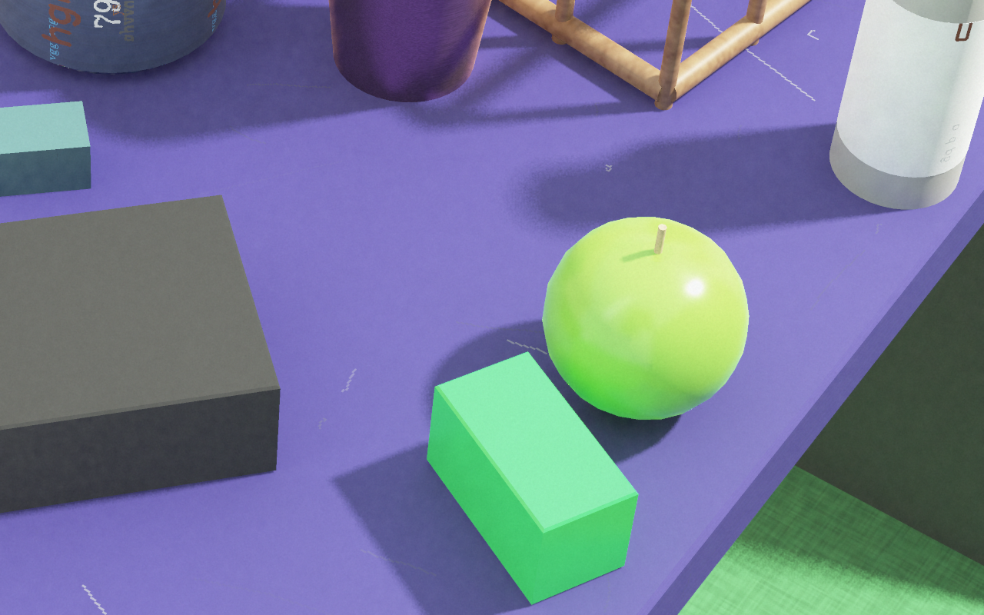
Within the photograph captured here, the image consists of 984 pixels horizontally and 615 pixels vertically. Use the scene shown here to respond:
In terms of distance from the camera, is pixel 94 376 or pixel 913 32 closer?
pixel 94 376

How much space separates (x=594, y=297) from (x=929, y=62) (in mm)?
147

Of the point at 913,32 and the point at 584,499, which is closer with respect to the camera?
the point at 584,499

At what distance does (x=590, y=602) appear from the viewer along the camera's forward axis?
801 mm

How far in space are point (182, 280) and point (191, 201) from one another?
3.4 centimetres

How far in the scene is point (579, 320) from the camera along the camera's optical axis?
32.24 inches

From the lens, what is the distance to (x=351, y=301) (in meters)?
0.875

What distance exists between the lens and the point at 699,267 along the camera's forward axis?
82.0cm

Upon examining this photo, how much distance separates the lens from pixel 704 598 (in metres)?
1.982

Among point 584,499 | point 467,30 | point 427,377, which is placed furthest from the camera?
point 467,30

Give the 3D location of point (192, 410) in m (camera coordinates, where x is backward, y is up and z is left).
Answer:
(-0.793, -0.029, 0.086)

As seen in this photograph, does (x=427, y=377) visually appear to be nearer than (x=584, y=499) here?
No

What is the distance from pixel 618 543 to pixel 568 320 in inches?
2.72

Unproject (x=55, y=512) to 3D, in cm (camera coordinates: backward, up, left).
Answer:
(-80.6, -6.0, 12.7)

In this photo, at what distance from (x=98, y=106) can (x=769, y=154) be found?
0.745 ft

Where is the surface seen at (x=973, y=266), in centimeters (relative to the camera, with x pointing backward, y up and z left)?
(-185.7, 2.8, -32.3)

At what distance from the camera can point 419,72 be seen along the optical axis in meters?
0.931

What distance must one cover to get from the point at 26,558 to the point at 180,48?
215 millimetres

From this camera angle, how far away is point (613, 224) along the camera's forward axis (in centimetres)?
83.6

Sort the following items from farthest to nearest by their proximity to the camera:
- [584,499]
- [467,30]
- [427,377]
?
[467,30]
[427,377]
[584,499]

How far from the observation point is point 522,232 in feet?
2.965

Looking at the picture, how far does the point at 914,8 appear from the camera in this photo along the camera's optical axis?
869 mm

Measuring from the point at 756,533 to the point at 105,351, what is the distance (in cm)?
127.5
